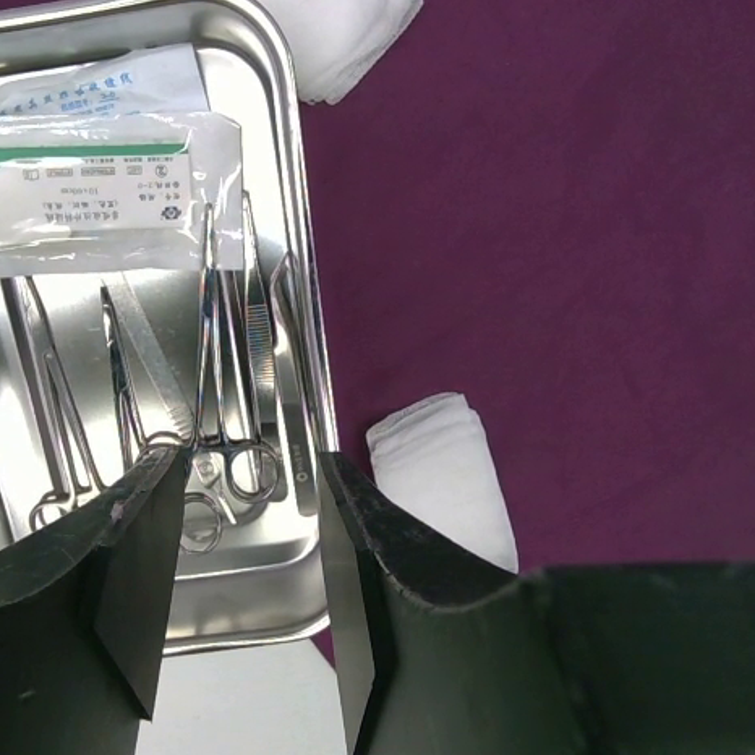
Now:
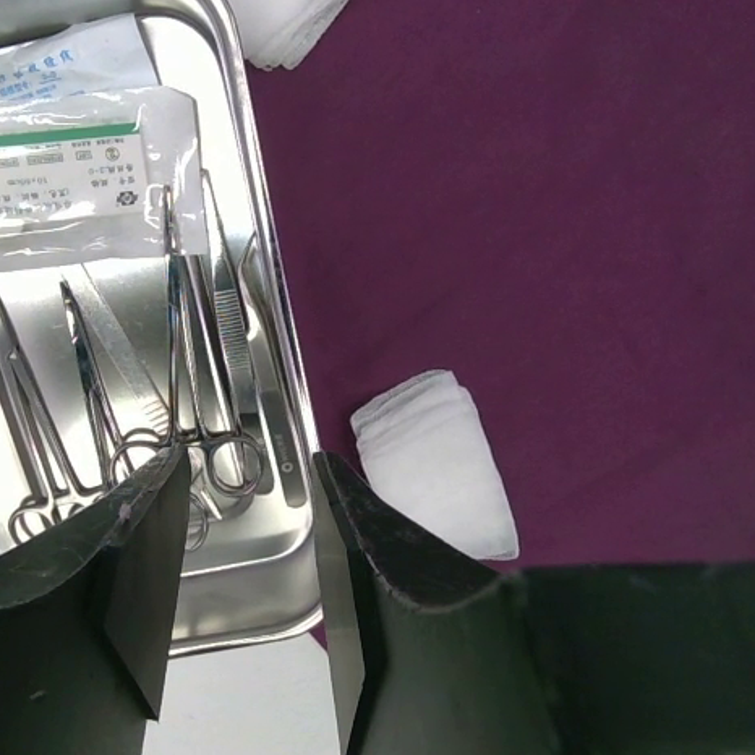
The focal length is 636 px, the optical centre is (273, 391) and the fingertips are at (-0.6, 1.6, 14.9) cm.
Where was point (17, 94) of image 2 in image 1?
[76, 110]
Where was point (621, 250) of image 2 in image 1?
[626, 290]
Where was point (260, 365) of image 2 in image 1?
[283, 378]
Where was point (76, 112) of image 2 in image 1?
[131, 130]
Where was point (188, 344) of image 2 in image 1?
[217, 353]
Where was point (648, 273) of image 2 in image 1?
[650, 314]
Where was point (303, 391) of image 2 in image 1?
[328, 404]
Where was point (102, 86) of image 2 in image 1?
[157, 108]
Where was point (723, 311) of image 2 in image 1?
[717, 353]
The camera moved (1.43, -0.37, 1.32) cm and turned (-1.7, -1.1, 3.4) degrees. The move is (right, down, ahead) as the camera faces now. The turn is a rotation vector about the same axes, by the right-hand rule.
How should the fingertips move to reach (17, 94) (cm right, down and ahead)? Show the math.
Match in image 1: (76, 110)
Lens distortion: small
Corrected for the turn = (76, 110) rotated by (1.7, 1.1, -3.4) degrees = (70, 101)
Disparity in x = 70 - 17 = 53 px
Pixels from centre = 70 - 273 = -203 px
Depth = (focal length · move right - pixels from centre · move ahead) / disparity = (636 · 1.43 - (-203) · 1.32) / 53 = (909.48 - (-267.96)) / 53 = 1177.44 / 53 = 22.2 cm
Right of the camera ≈ -9.1 cm
Down from the camera ≈ -10.5 cm
Offset = (right, down, depth) - fingertips = (-9.1, -10.5, 22.2) - (-0.6, 1.6, 14.9) = (-8.5, -12.1, 7.3) cm
Between the fingers? no
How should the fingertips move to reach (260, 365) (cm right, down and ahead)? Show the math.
Match in image 1: (283, 378)
Lens distortion: small
Corrected for the turn = (283, 378) rotated by (1.7, 1.1, -3.4) degrees = (294, 358)
Disparity in x = 294 - 260 = 34 px
Pixels from centre = 294 - 273 = 21 px
Depth = (focal length · move right - pixels from centre · move ahead) / disparity = (636 · 1.43 - 21 · 1.32) / 34 = (909.48 - 27.72) / 34 = 881.76 / 34 = 25.9 cm
Right of the camera = (x - centre x) · depth / focal length = (260 - 273) · 25.9 / 636 = -0.5 cm
Down from the camera = (y - centre y) · depth / focal length = (365 - 391) · 25.9 / 636 = -1.1 cm
Offset = (right, down, depth) - fingertips = (-0.5, -1.1, 25.9) - (-0.6, 1.6, 14.9) = (0.1, -2.7, 11.0) cm
Between the fingers? no
